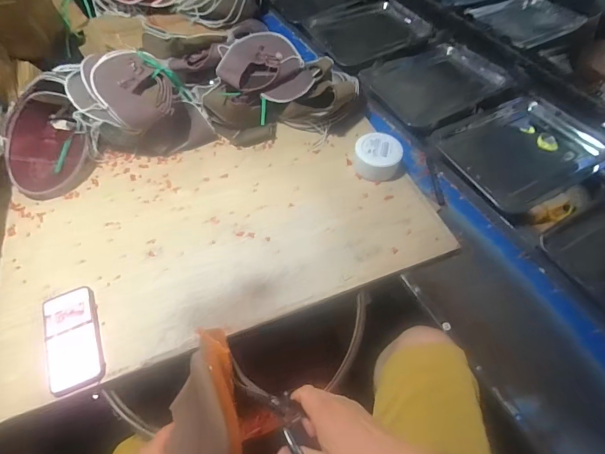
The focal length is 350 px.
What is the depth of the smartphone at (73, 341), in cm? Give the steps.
Opposite edges: (63, 293), (78, 389)
Real size parallel to the image plane ≈ 16.1 cm
Size in pixels = √((78 - 63)² + (389 - 293)²) = 97 px
Depth = focal length × real size / size in pixels = 350 × 16.1 / 97 = 58.1 cm
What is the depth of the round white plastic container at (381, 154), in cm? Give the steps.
Opposite edges: (378, 132), (378, 182)
Real size parallel to the image plane ≈ 11.1 cm
Size in pixels = 182 - 132 = 50 px
Depth = focal length × real size / size in pixels = 350 × 11.1 / 50 = 77.7 cm
